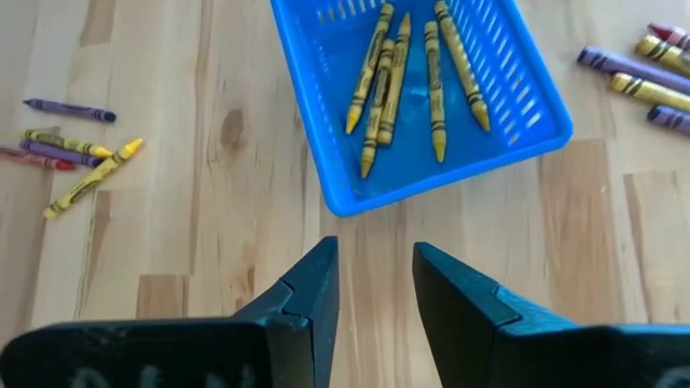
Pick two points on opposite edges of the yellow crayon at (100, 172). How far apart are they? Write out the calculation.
Real span ≈ 9.5 cm
Edges: (46, 217), (142, 139)
Span in pixels = sqrt((142 - 46)^2 + (217 - 139)^2) = 124 px
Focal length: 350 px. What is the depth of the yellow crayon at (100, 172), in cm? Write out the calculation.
Depth = focal length * real span / span in pixels = 350 * 9.5 / 124 = 26.8 cm
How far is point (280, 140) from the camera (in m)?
0.240
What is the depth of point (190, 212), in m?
0.244
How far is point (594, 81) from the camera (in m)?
0.205
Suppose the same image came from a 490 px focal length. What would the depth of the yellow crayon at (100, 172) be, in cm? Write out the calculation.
Depth = focal length * real span / span in pixels = 490 * 9.5 / 124 = 37.5 cm
